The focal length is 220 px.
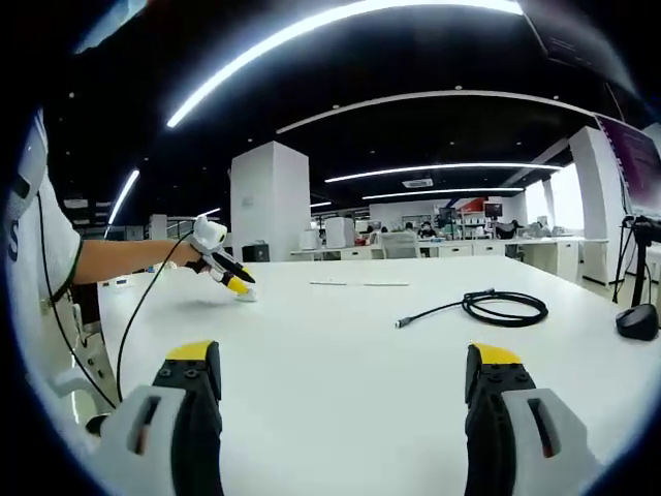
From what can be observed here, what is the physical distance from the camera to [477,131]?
2937mm

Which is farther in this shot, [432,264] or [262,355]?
[432,264]

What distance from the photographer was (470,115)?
8.229ft

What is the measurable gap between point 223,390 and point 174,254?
391mm

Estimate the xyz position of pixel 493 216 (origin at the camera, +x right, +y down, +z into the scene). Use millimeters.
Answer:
(3706, -895, 4391)

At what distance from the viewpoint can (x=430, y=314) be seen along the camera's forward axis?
12.96 inches

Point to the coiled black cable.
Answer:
[485, 306]

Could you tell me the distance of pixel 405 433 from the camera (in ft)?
0.35

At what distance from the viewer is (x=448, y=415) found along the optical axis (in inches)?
4.43

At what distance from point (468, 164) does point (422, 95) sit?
111.57 inches

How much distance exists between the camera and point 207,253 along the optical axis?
443 millimetres

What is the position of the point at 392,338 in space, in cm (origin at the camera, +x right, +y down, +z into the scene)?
(6.6, 11.1, 26.3)

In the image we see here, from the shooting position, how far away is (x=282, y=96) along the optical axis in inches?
86.47

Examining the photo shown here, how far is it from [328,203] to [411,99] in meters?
3.59

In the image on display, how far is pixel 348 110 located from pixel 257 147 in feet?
5.57

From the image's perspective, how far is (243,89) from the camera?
1875mm

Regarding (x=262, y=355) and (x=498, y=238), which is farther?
(x=498, y=238)

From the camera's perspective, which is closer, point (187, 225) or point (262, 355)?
point (262, 355)
